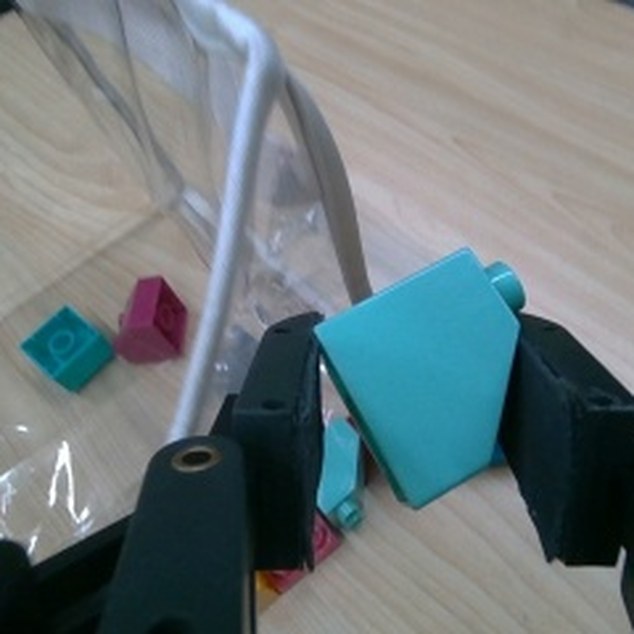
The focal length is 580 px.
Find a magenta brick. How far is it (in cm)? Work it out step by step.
Pixel: (154, 318)
Edge pixels: (150, 276), (150, 363)
Apparent size = 363 − 276 = 87 px
True size ≈ 4.6 cm
Distance = focal length × true size ÷ apparent size = 580 × 4.6 ÷ 87 = 30.7 cm
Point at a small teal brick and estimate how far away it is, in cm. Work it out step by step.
Pixel: (70, 347)
Edge pixels: (44, 323), (95, 373)
Apparent size = √((95 − 44)² + (373 − 323)²) = 71 px
True size ≈ 3.8 cm
Distance = focal length × true size ÷ apparent size = 580 × 3.8 ÷ 71 = 31.0 cm
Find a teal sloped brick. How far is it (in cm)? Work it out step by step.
Pixel: (426, 389)
Edge pixels: (361, 420), (518, 333)
Apparent size = √((518 − 361)² + (420 − 333)²) = 179 px
True size ≈ 2.8 cm
Distance = focal length × true size ÷ apparent size = 580 × 2.8 ÷ 179 = 9.1 cm
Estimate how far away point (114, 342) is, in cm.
31.4
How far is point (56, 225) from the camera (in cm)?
36.9
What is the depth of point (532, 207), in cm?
33.0
